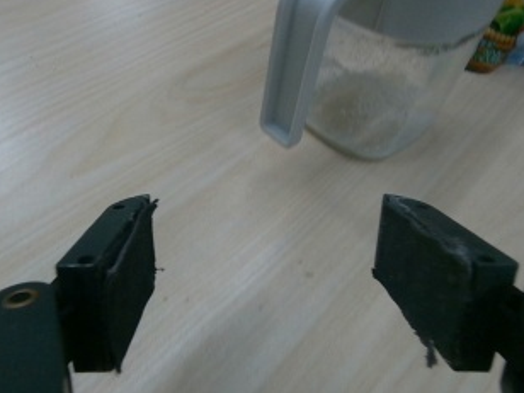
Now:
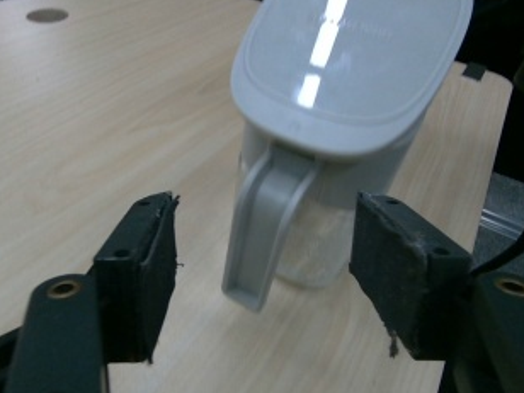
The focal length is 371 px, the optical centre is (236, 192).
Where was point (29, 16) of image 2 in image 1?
out of view
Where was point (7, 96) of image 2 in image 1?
[128, 5]
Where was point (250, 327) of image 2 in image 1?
hidden
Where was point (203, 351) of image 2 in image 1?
[365, 289]
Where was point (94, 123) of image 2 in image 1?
[219, 36]
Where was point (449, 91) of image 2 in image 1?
out of view
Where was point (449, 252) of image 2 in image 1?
on the gripper
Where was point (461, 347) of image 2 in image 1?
on the gripper
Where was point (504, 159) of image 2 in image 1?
out of view
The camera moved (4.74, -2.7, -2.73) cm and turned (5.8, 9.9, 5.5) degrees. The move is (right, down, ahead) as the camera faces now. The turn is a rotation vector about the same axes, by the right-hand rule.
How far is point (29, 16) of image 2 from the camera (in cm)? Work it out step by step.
In image 1: out of view, so can't triangulate
Depth: about 44.5 cm
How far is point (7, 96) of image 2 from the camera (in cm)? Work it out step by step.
In image 1: (128, 5)
Lens distortion: small
Corrected for the turn = (128, 5) rotated by (-5.8, -9.9, -5.5) degrees = (44, 53)
Shift in y = 53 - 96 = -43 px
Pixels from centre = 53 - 192 = -139 px
Depth = (focal length * move down - pixels from centre * move ahead) / shift = (371 * (-2.7) - (-139) * (-2.73)) / (-43) = (-1001.7 - 379.47) / (-43) = -1381.17 / (-43) = 32.1 cm
